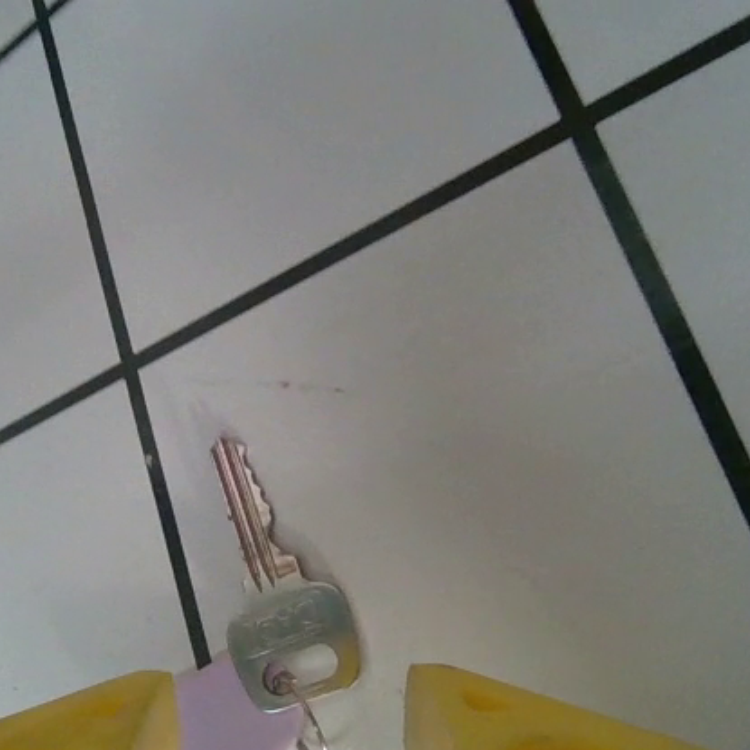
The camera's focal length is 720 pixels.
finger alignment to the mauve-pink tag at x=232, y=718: 1.0 centimetres to the left and 3.4 centimetres down
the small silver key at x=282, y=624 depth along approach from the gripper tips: 3.4 centimetres
